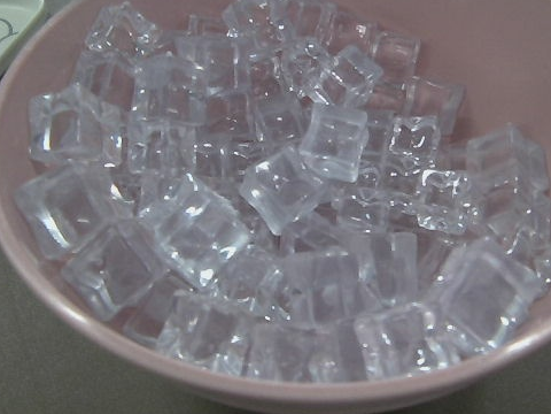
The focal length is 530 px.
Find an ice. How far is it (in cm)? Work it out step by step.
Pixel: (115, 267)
Endpoints: (81, 296), (150, 237)
Size in pixels = sqrt((150 - 81)^2 + (296 - 237)^2) = 91 px
True size ≈ 2.5 cm
Distance = focal length * true size / size in pixels = 530 * 2.5 / 91 = 14.6 cm
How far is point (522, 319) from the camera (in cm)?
14.2
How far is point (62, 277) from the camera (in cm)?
13.9
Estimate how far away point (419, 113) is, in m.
0.229
